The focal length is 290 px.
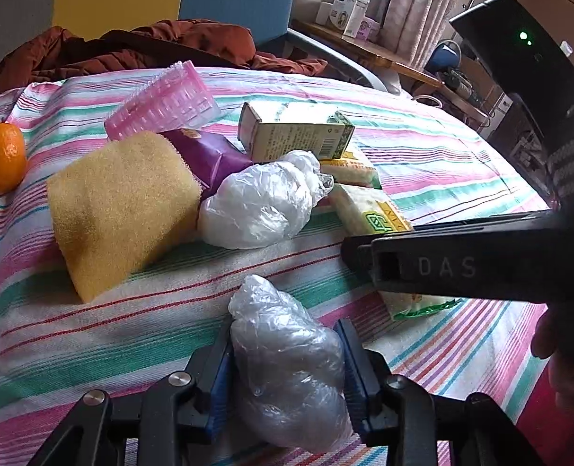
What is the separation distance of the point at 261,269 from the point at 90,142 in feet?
0.527

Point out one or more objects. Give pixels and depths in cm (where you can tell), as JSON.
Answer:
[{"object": "crumpled clear plastic bag", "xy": [287, 372]}, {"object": "yellow sponge", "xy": [122, 211], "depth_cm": 10.2}, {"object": "green-and-cream box", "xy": [293, 131], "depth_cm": 17.0}, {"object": "purple packet", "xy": [212, 159], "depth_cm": 14.1}]

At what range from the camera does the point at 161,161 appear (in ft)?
0.401

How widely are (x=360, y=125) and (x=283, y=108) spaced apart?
188mm

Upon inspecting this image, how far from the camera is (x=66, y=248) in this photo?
9.0 centimetres

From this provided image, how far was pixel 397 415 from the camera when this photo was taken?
64 millimetres

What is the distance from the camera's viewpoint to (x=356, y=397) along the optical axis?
0.076 m

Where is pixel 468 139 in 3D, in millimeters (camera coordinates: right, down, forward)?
(392, -208, 520)

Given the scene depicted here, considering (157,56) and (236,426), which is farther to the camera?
(157,56)

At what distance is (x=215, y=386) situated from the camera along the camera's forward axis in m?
0.074

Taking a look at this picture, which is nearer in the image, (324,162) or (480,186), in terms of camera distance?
(324,162)

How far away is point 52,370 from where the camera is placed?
0.077 m

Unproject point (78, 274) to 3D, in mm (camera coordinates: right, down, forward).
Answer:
(-83, 15, 93)

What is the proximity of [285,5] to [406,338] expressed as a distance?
101.9 centimetres

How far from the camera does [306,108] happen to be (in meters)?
0.185

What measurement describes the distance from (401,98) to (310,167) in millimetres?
503

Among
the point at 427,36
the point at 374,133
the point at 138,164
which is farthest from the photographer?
the point at 427,36

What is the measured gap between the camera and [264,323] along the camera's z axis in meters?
0.094
